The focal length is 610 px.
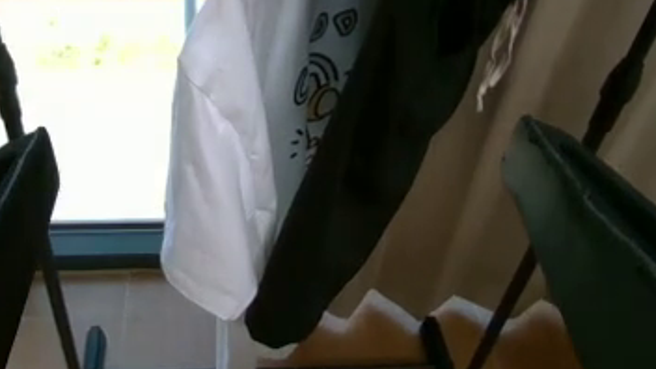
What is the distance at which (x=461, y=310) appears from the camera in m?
1.496

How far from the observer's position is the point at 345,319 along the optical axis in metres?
1.449

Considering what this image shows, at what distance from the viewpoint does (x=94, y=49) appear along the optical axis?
1070 mm

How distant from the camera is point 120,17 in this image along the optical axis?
3.394 feet

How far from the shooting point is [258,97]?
49.7cm

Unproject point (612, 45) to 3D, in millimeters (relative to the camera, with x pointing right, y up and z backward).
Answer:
(426, 213, -982)

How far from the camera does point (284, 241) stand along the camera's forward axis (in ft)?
1.905

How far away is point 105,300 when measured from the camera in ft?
4.649

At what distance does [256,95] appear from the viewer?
1.618 ft

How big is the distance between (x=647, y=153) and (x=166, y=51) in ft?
2.903

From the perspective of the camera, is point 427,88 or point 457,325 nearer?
point 427,88

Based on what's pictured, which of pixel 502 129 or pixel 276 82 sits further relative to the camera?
pixel 502 129

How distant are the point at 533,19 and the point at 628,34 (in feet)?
0.604

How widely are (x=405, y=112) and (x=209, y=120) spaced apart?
0.167 metres

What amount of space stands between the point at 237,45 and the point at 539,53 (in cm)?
59.9

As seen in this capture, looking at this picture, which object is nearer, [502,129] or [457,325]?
[502,129]

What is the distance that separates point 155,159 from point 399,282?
601 mm

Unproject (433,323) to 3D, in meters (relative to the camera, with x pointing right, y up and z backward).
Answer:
(0.230, -0.309, -1.412)

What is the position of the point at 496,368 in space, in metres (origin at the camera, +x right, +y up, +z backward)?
(0.367, -0.405, -1.415)

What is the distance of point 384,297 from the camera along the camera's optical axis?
56.39 inches

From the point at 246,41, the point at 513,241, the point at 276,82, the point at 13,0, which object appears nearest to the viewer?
the point at 246,41

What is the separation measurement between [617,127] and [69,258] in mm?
1180

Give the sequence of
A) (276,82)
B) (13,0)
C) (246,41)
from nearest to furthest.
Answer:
1. (246,41)
2. (276,82)
3. (13,0)
